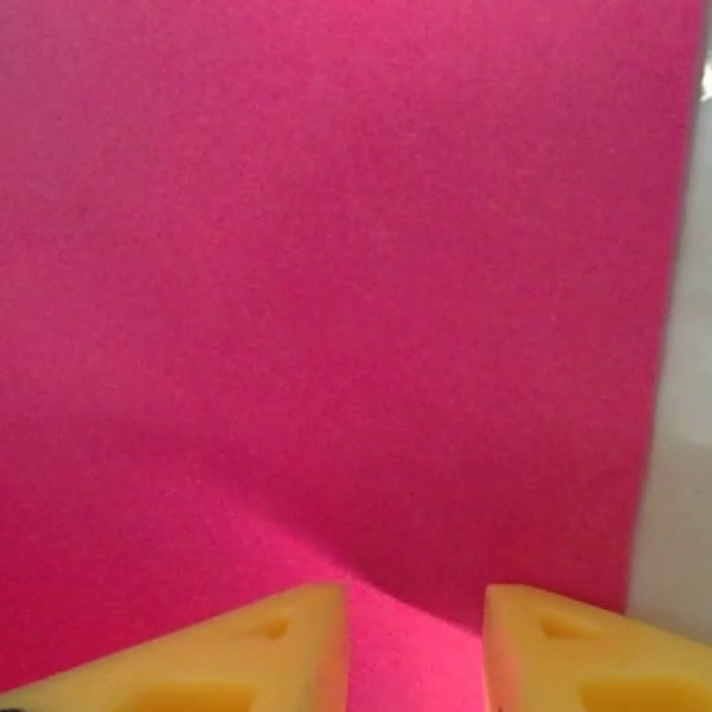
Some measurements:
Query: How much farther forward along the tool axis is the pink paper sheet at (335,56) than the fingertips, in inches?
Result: 0.6 in
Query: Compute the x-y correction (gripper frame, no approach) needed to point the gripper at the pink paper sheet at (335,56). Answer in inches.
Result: 0.3 in to the left; 2.3 in up
